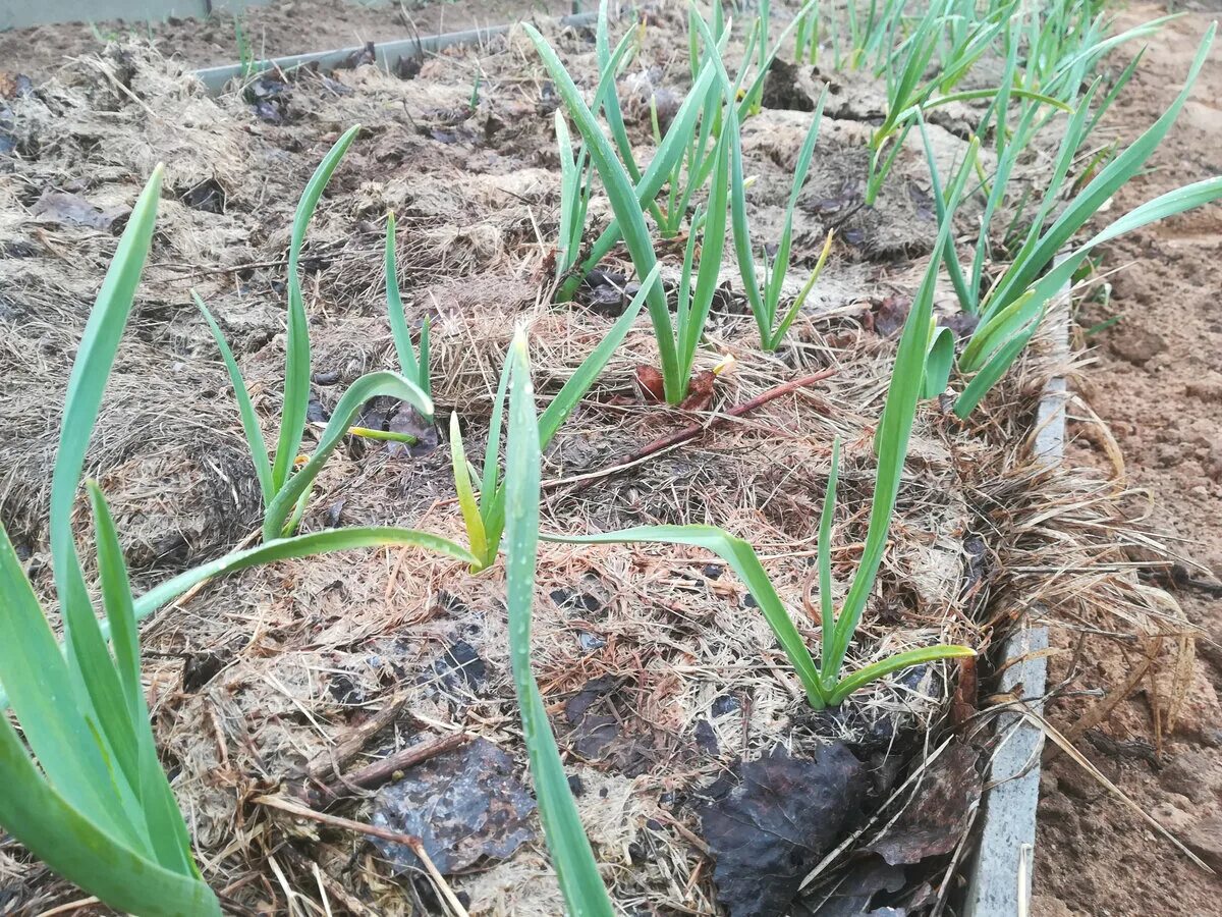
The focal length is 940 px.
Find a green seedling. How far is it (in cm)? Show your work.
Location: (875, 537)
Edges: (782, 644), (973, 141)
Apparent span = √((973 - 782)² + (644 - 141)²) = 538 px
Physical span ≈ 20.6 cm
Depth = focal length × physical span / apparent span = 940 × 20.6 / 538 = 36.0 cm
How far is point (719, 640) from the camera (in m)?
0.421
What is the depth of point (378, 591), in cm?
43.1
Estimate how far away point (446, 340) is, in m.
0.563
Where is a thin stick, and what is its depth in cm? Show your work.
Location: (691, 430)
Edges: (545, 487), (836, 369)
Apparent span = √((836 - 545)² + (487 - 369)²) = 314 px
Physical span ≈ 17.2 cm
Depth = focal length × physical span / apparent span = 940 × 17.2 / 314 = 51.5 cm
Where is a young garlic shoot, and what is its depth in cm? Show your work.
Location: (287, 463)
Edges: (283, 536), (349, 128)
Apparent span = √((349 - 283)² + (536 - 128)²) = 413 px
Physical span ≈ 18.2 cm
Depth = focal length × physical span / apparent span = 940 × 18.2 / 413 = 41.4 cm
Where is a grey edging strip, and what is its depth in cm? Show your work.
Location: (379, 53)
Edges: (196, 74), (595, 16)
Apparent span = √((595 - 196)² + (74 - 16)²) = 403 px
Physical span ≈ 44.4 cm
Depth = focal length × physical span / apparent span = 940 × 44.4 / 403 = 103.6 cm
